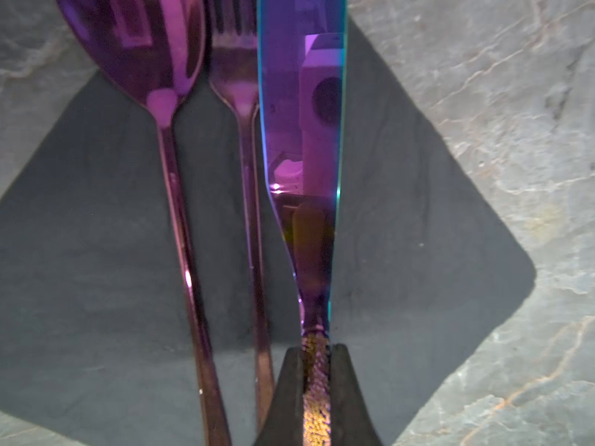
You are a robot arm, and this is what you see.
the point at <551, 103>–the point at <103, 115> distance (mm) ... 182
3D distance between the point at <391, 426> and the point at <42, 429> (mm) ... 167
the point at <426, 295> or the point at <103, 115> in front ... point at <103, 115>
more distant: the point at <391, 426> or the point at <199, 285> ... point at <391, 426>
distant one of the point at <357, 114>, the point at <42, 429> ... point at <42, 429>
dist the point at <199, 285> to the point at <357, 114> (mm) ... 91
the point at <551, 103> depth (from camera) (mm) ... 106
